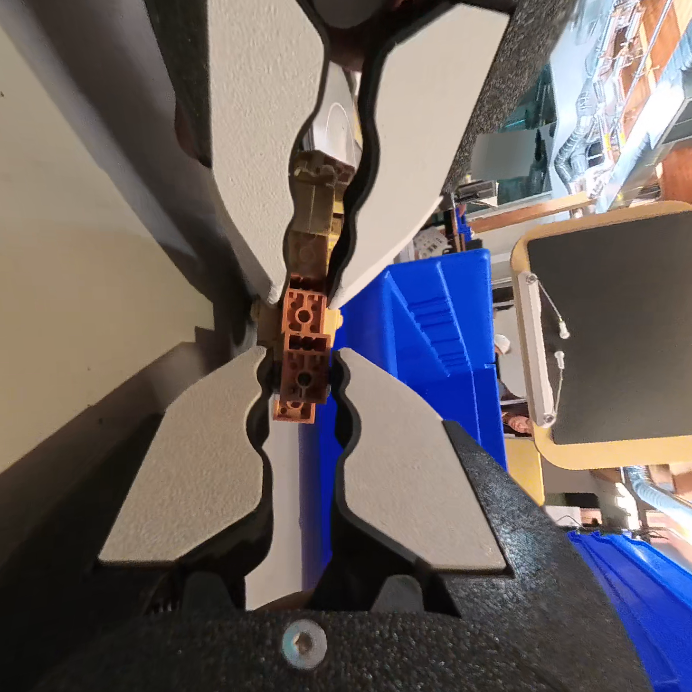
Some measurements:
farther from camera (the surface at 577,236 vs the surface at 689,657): The surface at 577,236.
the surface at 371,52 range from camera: 0.10 meters.
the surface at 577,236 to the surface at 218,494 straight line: 0.63 meters.
